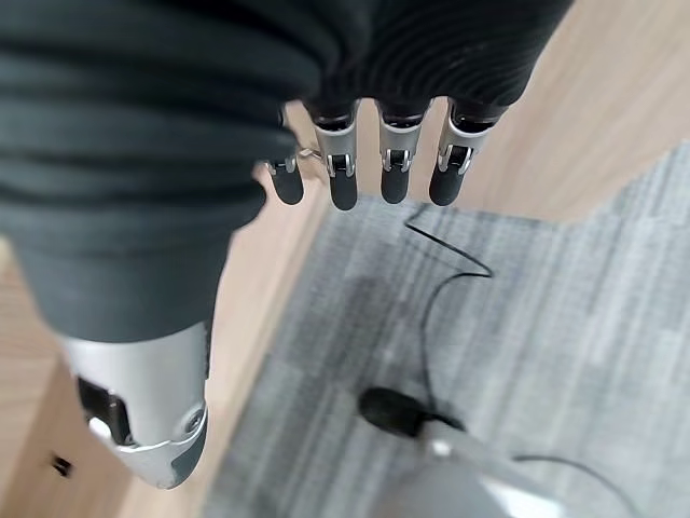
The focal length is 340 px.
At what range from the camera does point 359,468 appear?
590 millimetres

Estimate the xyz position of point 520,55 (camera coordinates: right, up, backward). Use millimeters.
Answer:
(40, 46, -71)

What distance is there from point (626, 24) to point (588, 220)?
46.8 cm

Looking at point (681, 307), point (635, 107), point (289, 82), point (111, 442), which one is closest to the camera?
point (289, 82)

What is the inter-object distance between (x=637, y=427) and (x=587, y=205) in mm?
375

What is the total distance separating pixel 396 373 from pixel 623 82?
0.488 metres

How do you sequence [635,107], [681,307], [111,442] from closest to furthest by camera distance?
[111,442] < [635,107] < [681,307]

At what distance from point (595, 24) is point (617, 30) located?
0.051 ft

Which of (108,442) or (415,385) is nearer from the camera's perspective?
(108,442)

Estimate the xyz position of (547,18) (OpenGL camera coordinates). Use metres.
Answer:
(0.040, 0.047, -0.063)

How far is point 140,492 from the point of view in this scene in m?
0.574

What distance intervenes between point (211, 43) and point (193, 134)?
1.1 cm

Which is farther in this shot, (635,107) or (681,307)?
(681,307)

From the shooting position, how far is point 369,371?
0.616 metres

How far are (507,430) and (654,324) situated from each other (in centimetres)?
30.4

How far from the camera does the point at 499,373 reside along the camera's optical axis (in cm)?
58.5

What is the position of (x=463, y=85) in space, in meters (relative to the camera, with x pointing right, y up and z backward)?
(0.031, 0.044, -0.079)

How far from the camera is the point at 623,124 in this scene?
0.312 m

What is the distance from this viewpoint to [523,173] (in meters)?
0.435

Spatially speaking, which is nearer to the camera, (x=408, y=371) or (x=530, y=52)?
(x=530, y=52)

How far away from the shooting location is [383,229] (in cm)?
65.8

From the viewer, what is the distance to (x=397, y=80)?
0.244 ft

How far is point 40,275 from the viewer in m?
0.052
